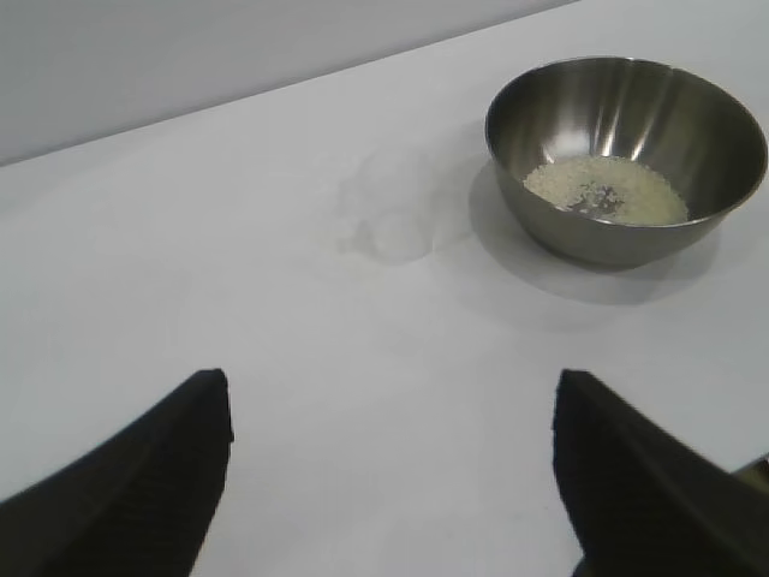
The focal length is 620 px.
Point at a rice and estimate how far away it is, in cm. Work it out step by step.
Pixel: (613, 189)
Edges: (534, 170), (685, 205)
Span in the image = sqrt((685 - 534)**2 + (205 - 170)**2) = 155 px
True span ~ 13.3 cm
Depth = focal length * true span / span in the image = 620 * 13.3 / 155 = 53.2 cm
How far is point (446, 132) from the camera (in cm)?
63.5
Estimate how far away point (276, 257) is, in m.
0.53
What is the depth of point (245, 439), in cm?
42.6
